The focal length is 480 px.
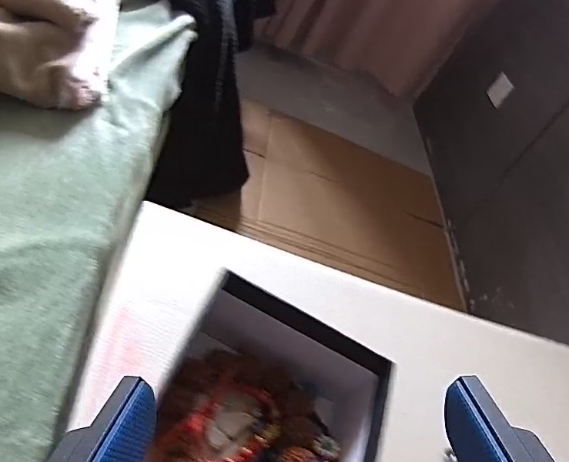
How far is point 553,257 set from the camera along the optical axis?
34.63 inches

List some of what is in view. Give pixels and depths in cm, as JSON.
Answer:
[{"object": "black box", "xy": [356, 445], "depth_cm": 21.5}, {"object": "white worktop", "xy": [486, 360], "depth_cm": 35.3}]

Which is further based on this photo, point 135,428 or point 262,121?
point 262,121

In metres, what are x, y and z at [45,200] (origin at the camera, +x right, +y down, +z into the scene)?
(-0.155, -0.021, 0.280)

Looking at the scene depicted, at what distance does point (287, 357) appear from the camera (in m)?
0.249

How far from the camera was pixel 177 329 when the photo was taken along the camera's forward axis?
0.259 metres

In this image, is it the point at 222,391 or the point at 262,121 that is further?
the point at 262,121

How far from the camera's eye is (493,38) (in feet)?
4.375

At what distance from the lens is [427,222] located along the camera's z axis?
1.273 meters

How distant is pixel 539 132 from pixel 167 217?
104.0 centimetres

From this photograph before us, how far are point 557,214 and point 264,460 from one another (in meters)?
0.930

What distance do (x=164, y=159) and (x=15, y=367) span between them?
1.938 feet

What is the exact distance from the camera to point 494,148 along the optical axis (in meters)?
1.188

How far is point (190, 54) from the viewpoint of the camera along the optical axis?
0.596m

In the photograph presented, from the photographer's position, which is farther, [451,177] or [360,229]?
[451,177]

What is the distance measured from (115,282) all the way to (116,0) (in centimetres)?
34.5

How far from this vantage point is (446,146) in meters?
1.432

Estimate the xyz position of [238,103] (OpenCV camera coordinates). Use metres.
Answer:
(-0.079, -0.219, 0.791)
